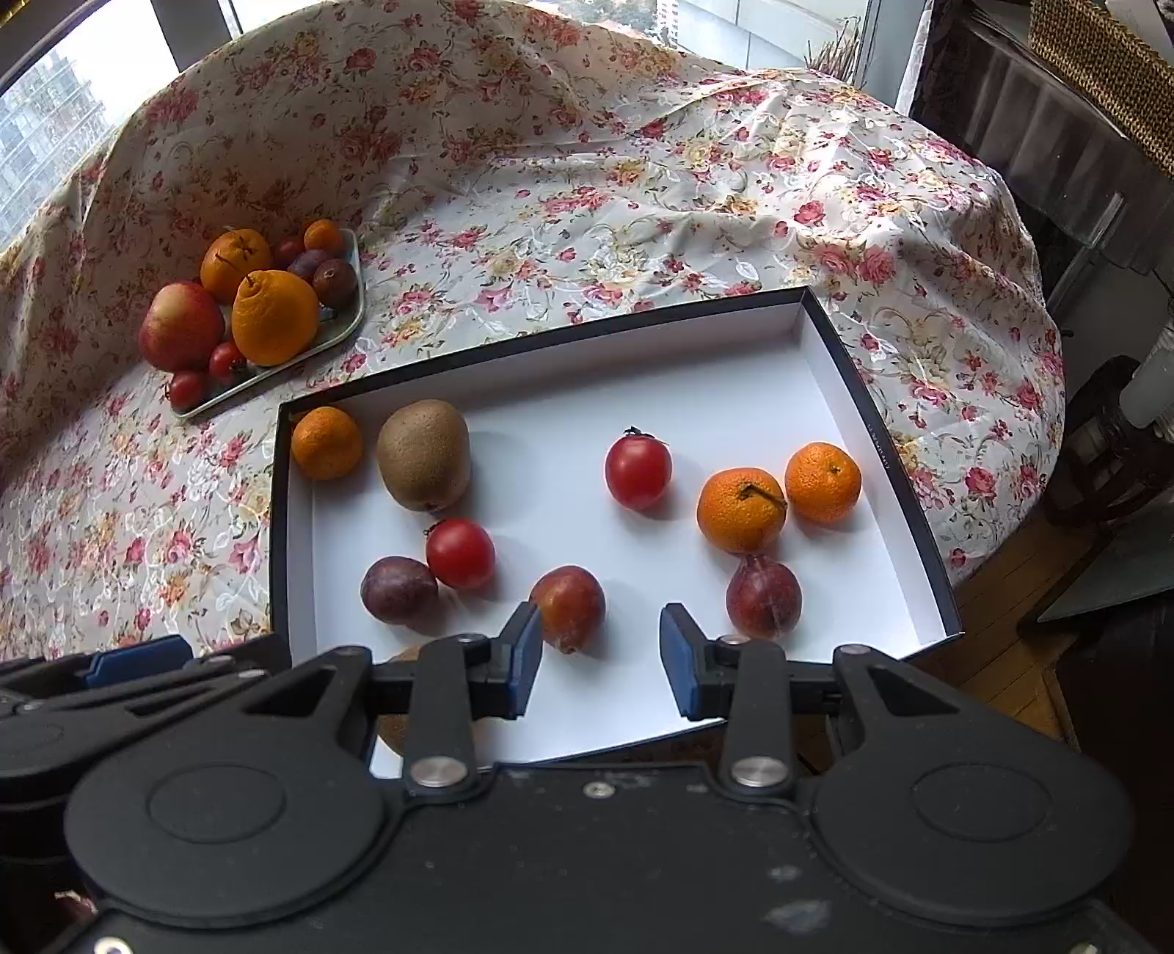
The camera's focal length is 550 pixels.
Switching this landscape shot to portrait by rotating it 90 degrees to the right, is the apple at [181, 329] above or below the cherry tomato at [637, 468]?
Above
Suppose the picture is mirrored left-to-right. Is the kiwi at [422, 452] then to the left or right of the apple?
Left
If you average the pixel positions of the kiwi and the cherry tomato at [637, 468], is the result to the left or right of the kiwi?
Right
